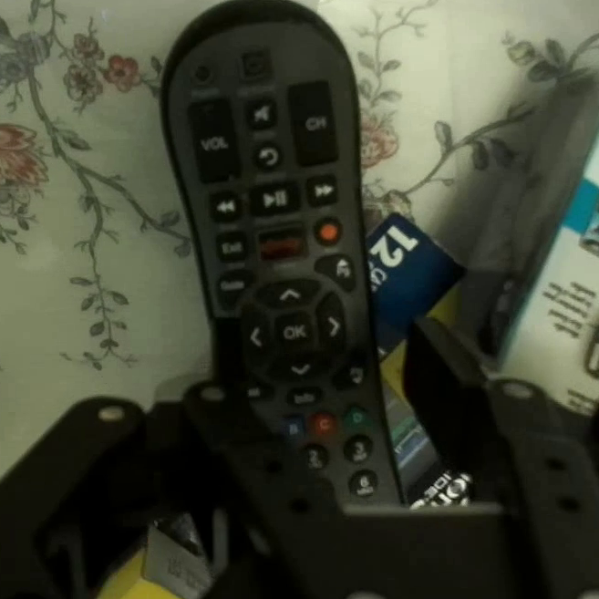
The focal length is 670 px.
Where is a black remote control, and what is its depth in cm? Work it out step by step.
Location: (260, 98)
Endpoints: (199, 263), (364, 246)
Size in pixels = sqrt((364 - 199)**2 + (263 - 246)**2) = 166 px
True size ~ 4.2 cm
Depth = focal length * true size / size in pixels = 670 * 4.2 / 166 = 17.0 cm
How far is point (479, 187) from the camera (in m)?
0.211
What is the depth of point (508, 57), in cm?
19.7
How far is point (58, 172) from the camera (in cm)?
20.3
